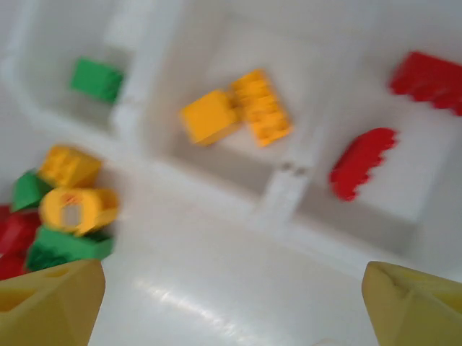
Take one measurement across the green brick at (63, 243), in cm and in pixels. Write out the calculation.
True size ≈ 8.0 cm
Endpoints: (30, 249), (109, 236)
Apparent size = sqrt((109 - 30)^2 + (249 - 236)^2) = 80 px
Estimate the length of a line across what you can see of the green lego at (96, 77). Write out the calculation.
True size ≈ 3.1 cm
Endpoints: (91, 96), (101, 64)
Apparent size = sqrt((101 - 91)^2 + (96 - 64)^2) = 34 px
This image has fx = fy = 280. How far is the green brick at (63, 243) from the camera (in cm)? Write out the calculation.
Depth = focal length * true size / apparent size = 280 * 8.0 / 80 = 28.0 cm
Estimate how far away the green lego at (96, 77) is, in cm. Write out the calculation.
Depth = focal length * true size / apparent size = 280 * 3.1 / 34 = 25.5 cm
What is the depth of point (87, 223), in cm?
26.0
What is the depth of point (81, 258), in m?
0.262
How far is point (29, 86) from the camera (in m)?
0.242
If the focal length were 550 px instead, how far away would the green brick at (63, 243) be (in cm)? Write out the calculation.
Depth = focal length * true size / apparent size = 550 * 8.0 / 80 = 55.0 cm
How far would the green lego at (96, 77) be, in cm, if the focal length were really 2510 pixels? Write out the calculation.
Depth = focal length * true size / apparent size = 2510 * 3.1 / 34 = 228.9 cm
